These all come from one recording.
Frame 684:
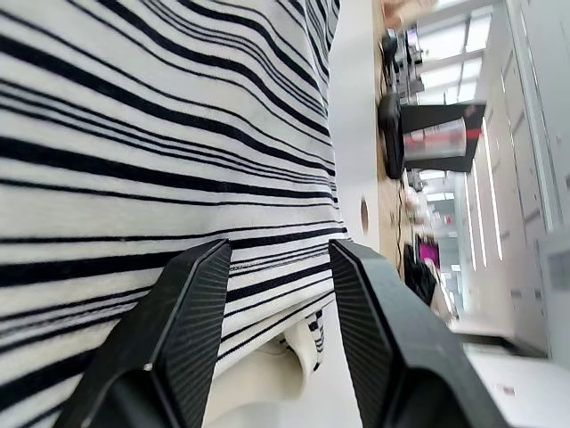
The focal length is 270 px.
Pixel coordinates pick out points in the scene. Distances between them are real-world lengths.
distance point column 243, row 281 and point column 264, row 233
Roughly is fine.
1 in

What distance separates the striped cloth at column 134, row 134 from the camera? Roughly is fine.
3 in

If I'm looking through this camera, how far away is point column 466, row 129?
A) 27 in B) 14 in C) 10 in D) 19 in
A

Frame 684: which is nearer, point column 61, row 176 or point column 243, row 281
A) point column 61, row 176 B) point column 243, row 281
A

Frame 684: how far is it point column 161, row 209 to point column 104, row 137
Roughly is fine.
1 in

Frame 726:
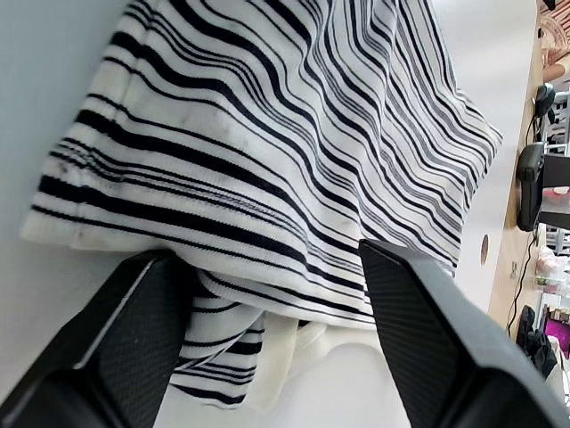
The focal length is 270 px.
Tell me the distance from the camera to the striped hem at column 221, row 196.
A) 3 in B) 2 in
A

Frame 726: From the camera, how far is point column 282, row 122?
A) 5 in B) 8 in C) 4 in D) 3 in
C

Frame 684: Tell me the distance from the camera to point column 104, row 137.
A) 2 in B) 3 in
B

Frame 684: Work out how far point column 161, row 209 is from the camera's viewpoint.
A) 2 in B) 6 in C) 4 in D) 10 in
C

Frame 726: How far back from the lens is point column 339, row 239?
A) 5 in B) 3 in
A

